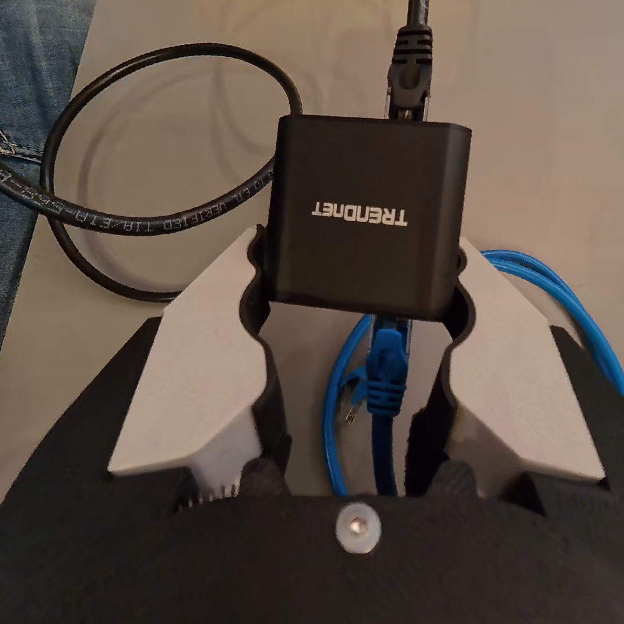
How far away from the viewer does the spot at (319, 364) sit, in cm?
20.2 centimeters or so.

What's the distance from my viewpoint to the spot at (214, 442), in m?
I'd say 0.069 meters.

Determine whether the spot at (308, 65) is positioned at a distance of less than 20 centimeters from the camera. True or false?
false

